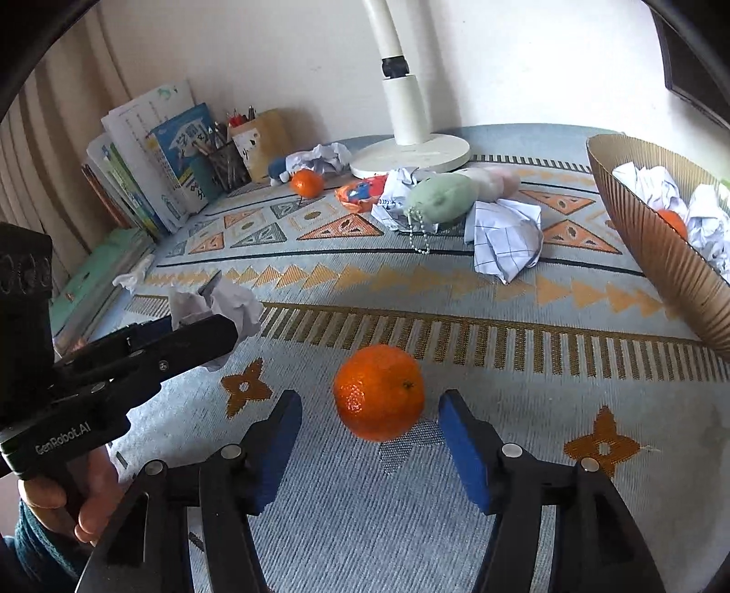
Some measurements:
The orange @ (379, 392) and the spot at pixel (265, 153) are 0.442m apart.
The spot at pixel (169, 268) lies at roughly 0.322m from the camera.
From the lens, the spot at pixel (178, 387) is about 0.174m away.
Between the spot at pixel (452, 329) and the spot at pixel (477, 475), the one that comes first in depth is the spot at pixel (477, 475).
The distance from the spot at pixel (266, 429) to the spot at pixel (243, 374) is 0.092m.
